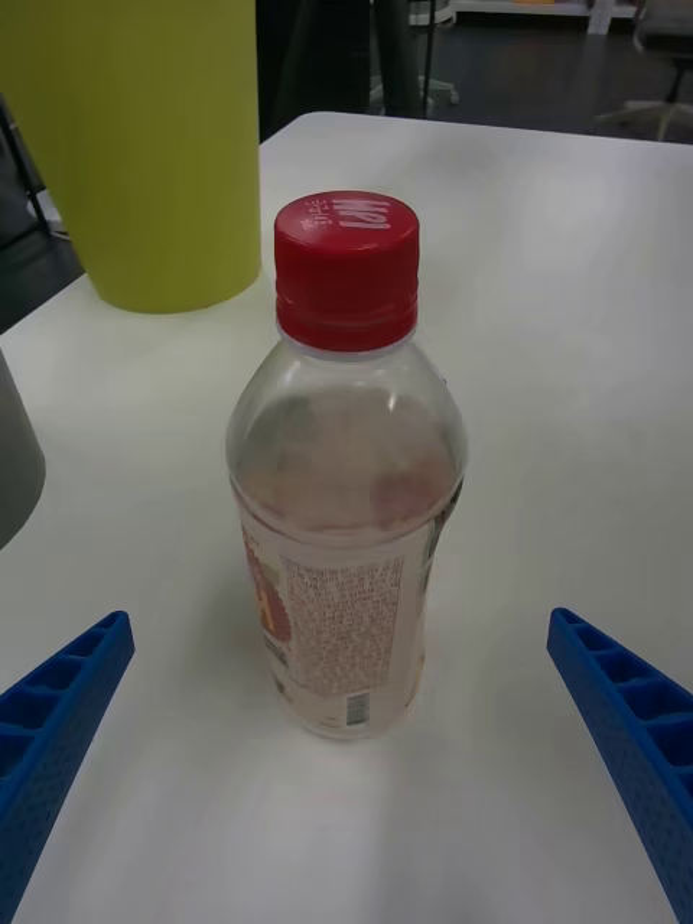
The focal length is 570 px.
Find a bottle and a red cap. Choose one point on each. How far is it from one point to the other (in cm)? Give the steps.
Bottle: at (345, 467), depth ≈ 13.6 cm
Red cap: at (350, 270), depth ≈ 10.8 cm
Difference in the image plane ≈ 3.8 cm
Depth difference = 13.6 - 10.8 = 2.8 cm
Total distance = √(difference in the image plane² + depth difference²) = √(3.8² + 2.8²) = 4.7 cm
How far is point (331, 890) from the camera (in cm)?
20.6
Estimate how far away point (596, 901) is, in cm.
20.2
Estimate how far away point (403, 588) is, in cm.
16.7
